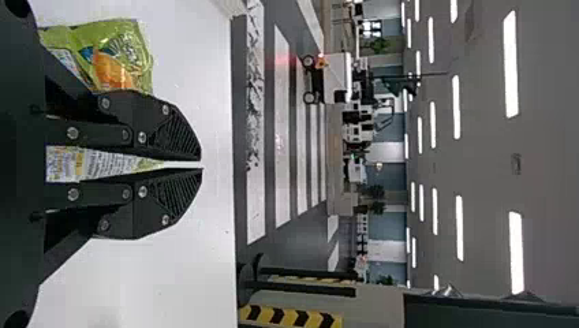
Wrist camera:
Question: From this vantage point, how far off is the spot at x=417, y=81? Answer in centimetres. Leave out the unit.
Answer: 608.5

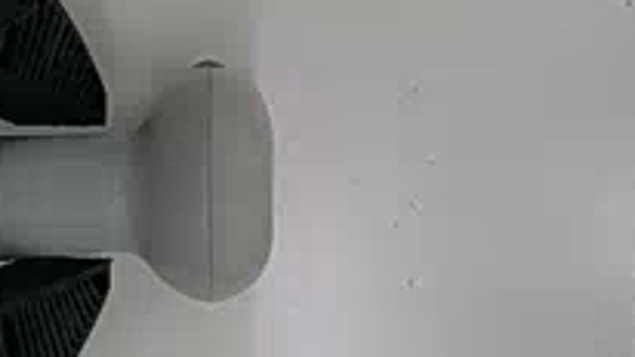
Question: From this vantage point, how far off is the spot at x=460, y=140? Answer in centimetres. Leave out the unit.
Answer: 32.2

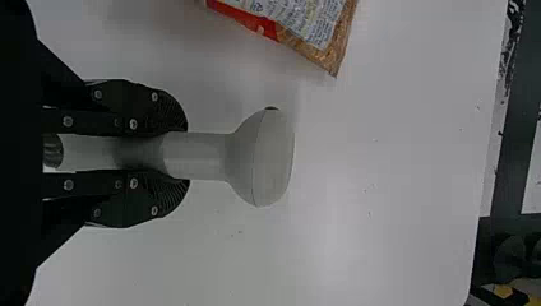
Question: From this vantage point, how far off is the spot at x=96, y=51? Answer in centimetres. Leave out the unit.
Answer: 21.5

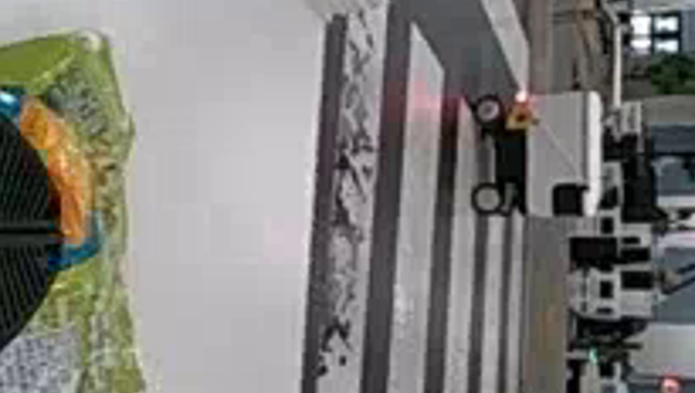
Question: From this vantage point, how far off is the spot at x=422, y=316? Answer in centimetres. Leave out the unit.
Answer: 354.1

